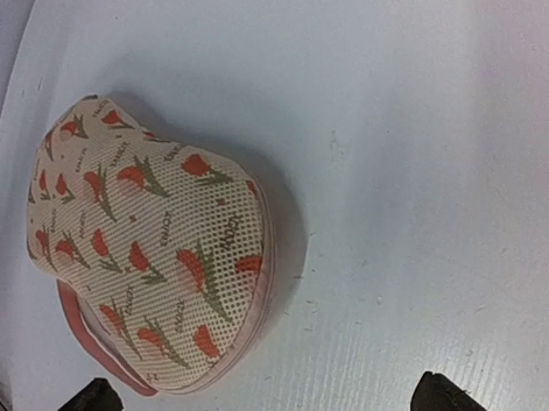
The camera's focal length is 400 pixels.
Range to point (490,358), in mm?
Approximately 190 mm.

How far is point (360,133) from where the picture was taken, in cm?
Approximately 24.6 cm.

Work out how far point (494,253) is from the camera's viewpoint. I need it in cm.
Approximately 19.7 cm.

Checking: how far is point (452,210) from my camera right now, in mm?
Approximately 212 mm.

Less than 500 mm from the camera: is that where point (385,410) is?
Yes.

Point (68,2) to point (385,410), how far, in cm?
Approximately 64.2 cm.

